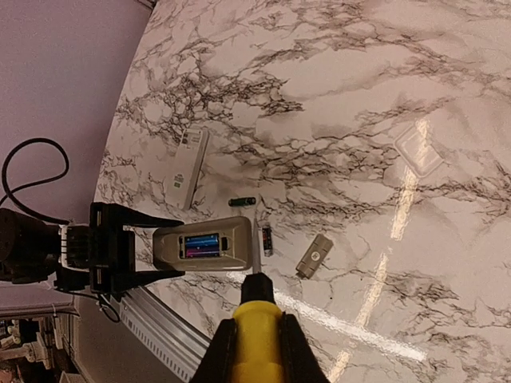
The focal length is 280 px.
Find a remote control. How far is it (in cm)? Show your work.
Location: (181, 181)
Opposite edges: (174, 205), (195, 128)
Span in pixels = sqrt((195 - 174)^2 + (205 - 128)^2) = 80 px
Physical span ≈ 13.6 cm
Distance from the camera = focal length * physical span / span in pixels = 280 * 13.6 / 80 = 47.6 cm
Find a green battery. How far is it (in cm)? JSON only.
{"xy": [245, 201], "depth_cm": 39.2}
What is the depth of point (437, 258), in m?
0.248
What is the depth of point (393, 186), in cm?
28.7
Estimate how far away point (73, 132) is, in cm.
64.9
